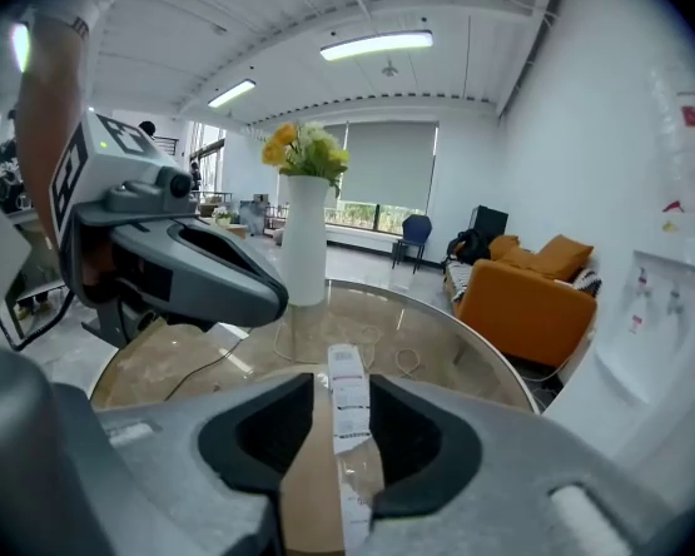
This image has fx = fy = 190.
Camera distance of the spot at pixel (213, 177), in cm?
Roughly 490.3 centimetres from the viewpoint.
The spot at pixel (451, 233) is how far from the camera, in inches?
117.4 inches or so.
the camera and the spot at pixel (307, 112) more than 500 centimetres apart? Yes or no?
No.
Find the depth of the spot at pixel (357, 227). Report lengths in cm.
Roughly 392.0 centimetres.
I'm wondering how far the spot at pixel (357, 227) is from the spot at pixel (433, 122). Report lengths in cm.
The distance is about 250.8 centimetres.
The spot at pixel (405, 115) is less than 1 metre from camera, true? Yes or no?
No.
